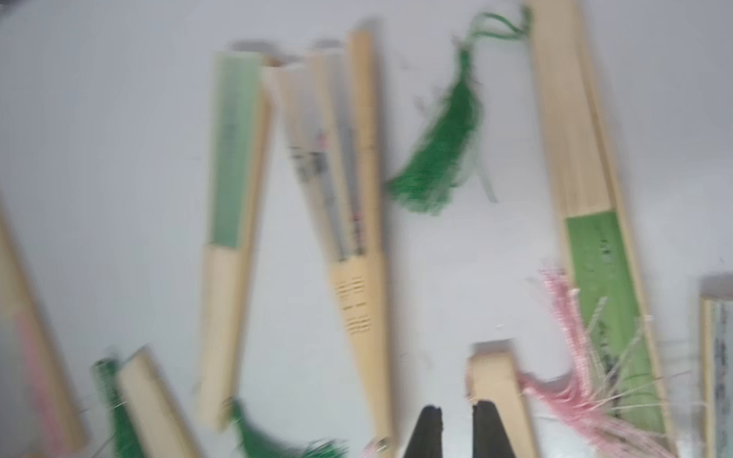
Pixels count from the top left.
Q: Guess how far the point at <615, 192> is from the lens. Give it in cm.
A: 15.1
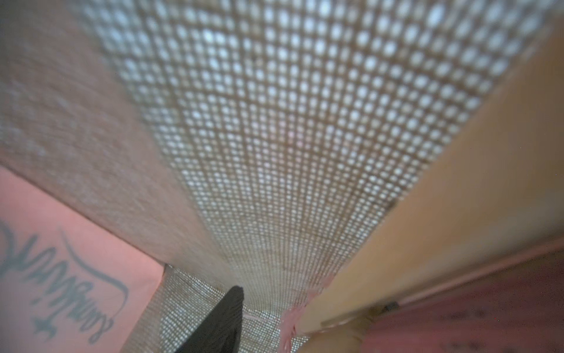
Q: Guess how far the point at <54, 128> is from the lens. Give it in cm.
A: 6.0
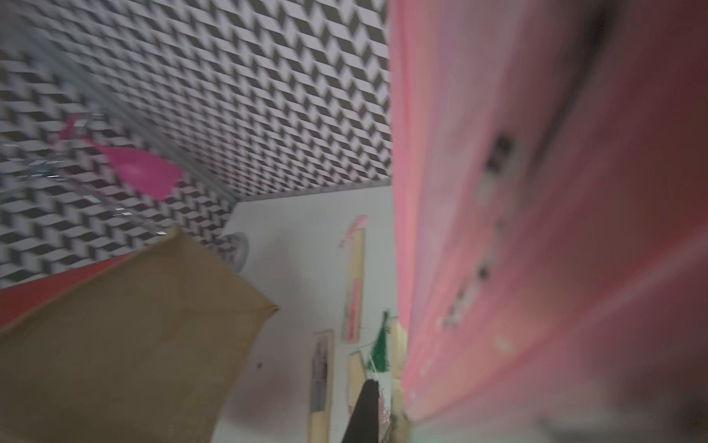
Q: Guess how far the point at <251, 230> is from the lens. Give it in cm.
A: 68.9
